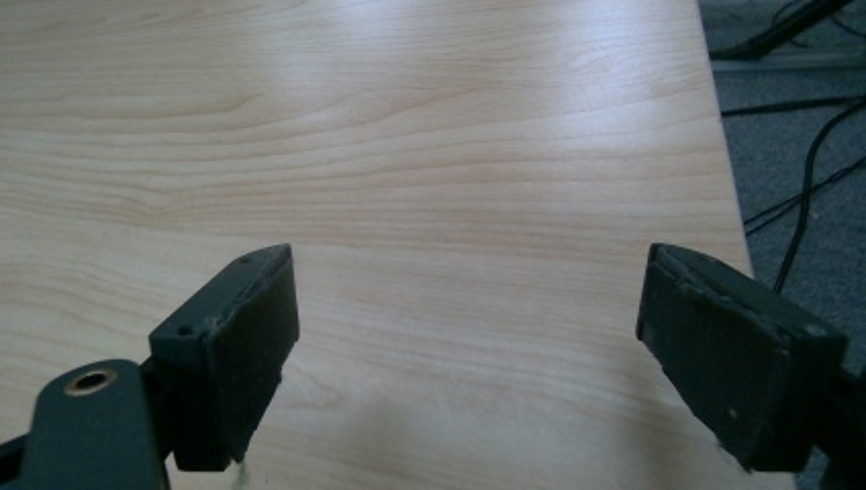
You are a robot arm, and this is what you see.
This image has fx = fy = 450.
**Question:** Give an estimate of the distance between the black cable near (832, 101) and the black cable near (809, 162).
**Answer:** Roughly 27.2 centimetres

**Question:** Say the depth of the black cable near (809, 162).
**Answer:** Roughly 116.2 centimetres

